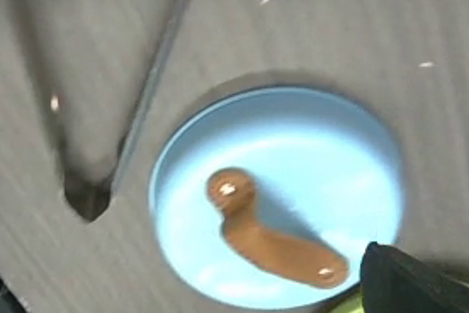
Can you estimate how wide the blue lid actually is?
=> 10.4 centimetres.
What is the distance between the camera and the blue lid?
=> 25.9 centimetres.
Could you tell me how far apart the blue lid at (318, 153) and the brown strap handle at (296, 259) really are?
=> 4.7 centimetres.
